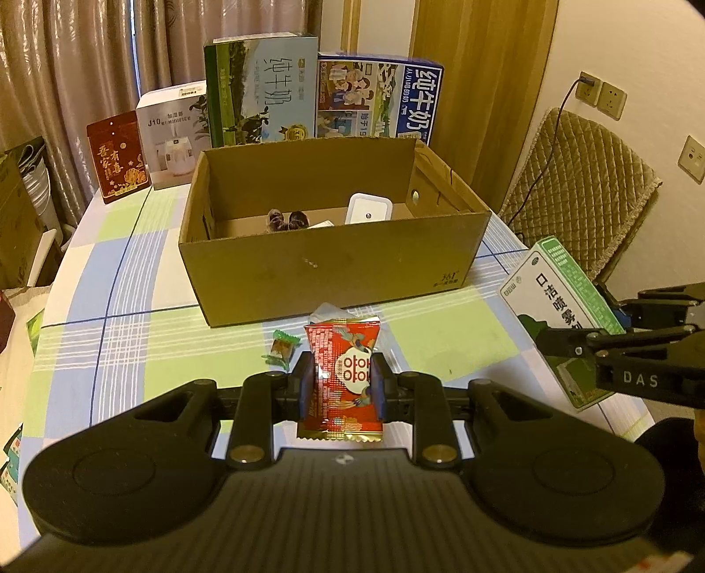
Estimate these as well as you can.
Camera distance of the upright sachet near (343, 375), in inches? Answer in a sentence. The camera is separated from the upright sachet near (343, 375) by 6.0 in.
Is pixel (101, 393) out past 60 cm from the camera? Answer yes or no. no
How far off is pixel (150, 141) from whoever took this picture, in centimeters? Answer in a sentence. The depth of pixel (150, 141) is 49.7 cm.
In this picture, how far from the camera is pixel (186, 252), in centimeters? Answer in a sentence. Pixel (186, 252) has a depth from the camera of 28.4 cm.
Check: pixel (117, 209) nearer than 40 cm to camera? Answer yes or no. no
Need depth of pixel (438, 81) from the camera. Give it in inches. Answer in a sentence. Relative to the camera, pixel (438, 81) sits at a depth of 24.1 in.
